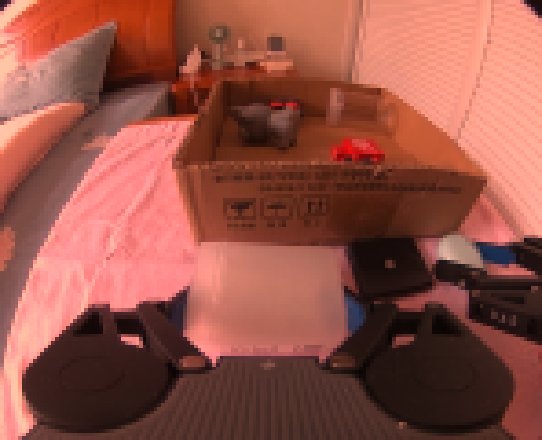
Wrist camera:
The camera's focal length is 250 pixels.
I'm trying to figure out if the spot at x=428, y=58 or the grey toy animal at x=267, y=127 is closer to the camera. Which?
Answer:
The grey toy animal at x=267, y=127 sits closer.
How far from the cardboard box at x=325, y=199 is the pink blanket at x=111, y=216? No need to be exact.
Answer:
About 20cm, straight-line.
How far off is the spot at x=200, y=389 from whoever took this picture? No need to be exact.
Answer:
That's 5cm.
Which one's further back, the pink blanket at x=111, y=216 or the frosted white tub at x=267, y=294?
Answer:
It's the pink blanket.
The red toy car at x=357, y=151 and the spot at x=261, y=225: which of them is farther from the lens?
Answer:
The red toy car at x=357, y=151 is farther.
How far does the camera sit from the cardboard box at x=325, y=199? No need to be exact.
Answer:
Maybe 16cm.
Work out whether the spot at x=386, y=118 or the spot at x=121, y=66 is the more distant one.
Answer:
Farther: the spot at x=121, y=66
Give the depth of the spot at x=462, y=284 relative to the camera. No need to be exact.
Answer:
About 14cm from the camera.
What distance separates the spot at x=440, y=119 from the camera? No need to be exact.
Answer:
I'd say 56cm.
